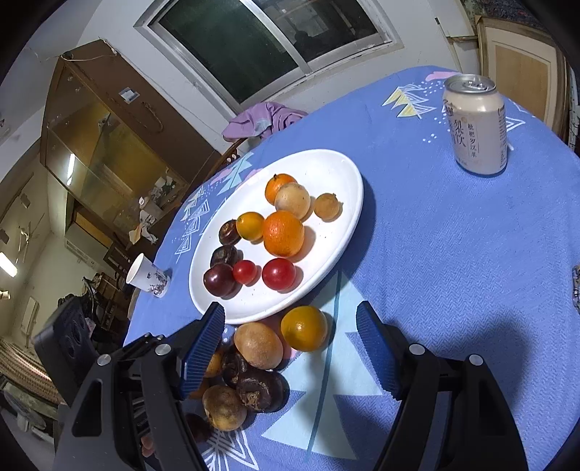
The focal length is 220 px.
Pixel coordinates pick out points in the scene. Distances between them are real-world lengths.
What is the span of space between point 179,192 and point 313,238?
1222 mm

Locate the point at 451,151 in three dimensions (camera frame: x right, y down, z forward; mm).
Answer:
(184, -109, 191)

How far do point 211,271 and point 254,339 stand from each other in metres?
0.11

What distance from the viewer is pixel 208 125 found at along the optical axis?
4.103 feet

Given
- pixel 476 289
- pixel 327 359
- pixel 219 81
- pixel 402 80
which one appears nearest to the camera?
pixel 476 289

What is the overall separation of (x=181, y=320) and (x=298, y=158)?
12.22 inches

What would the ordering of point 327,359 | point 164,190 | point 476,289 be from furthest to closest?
1. point 164,190
2. point 327,359
3. point 476,289

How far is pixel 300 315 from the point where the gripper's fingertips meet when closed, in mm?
35

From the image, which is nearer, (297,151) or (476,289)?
(476,289)

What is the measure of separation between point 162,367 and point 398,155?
29.5cm

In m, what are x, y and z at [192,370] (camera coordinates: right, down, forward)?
(-0.039, 0.049, 0.072)

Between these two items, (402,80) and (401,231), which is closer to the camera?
(401,231)

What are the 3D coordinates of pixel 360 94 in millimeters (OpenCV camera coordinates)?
(151, -337, 392)

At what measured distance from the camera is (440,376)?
61 mm

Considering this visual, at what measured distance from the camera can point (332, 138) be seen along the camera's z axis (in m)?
0.35

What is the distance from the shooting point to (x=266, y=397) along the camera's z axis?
145mm

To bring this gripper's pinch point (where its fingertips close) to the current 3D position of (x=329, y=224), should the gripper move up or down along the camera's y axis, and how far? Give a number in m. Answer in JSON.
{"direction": "up", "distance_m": 0.061}

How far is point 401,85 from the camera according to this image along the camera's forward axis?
0.32 metres

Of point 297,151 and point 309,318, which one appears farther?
point 297,151

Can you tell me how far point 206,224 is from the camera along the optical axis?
1.489ft

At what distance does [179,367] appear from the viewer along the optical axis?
6.8 cm

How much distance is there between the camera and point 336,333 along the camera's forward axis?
6.65 inches

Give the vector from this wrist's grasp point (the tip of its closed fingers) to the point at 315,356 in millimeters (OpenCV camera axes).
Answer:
(19, 53, 37)

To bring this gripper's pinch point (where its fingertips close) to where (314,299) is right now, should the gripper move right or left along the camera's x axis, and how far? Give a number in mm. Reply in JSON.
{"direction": "right", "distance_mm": 20}

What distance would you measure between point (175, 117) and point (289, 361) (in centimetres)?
152.9

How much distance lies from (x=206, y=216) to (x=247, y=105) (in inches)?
46.68

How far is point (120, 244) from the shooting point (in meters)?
1.54
